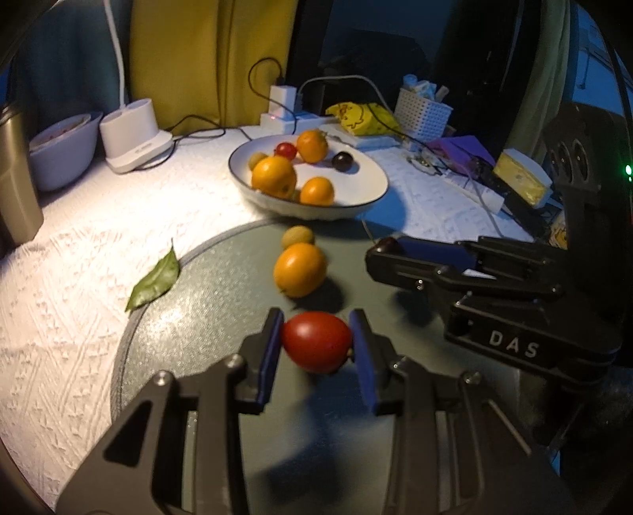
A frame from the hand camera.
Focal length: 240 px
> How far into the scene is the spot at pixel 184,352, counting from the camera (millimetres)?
124 mm
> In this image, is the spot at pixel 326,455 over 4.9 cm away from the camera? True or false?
true
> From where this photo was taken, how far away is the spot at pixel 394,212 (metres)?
0.267 m
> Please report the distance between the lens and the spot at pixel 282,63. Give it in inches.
12.3 in
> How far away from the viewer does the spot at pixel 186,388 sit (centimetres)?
6.7 cm
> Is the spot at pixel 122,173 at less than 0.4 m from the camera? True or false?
true
